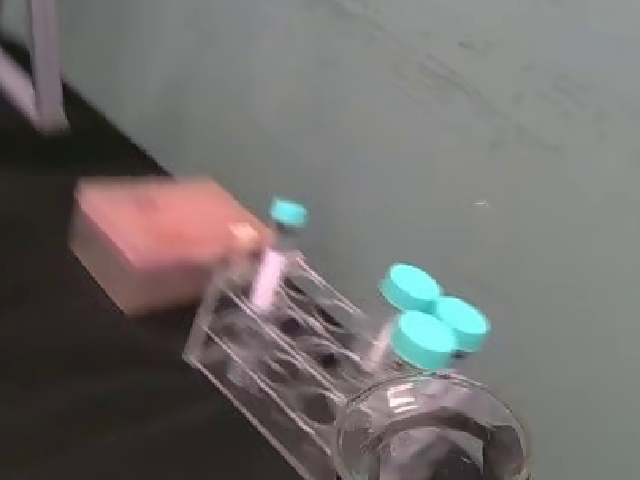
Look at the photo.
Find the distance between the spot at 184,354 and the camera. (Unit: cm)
Somewhere near 42.6 cm.

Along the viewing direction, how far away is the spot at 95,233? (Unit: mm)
It's roughly 448 mm from the lens.

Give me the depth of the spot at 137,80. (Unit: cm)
Depth: 112.3 cm.

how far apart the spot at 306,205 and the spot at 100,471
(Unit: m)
0.596 m or so.

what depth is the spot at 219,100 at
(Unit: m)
0.988 m, roughly.

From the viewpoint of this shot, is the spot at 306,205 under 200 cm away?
yes

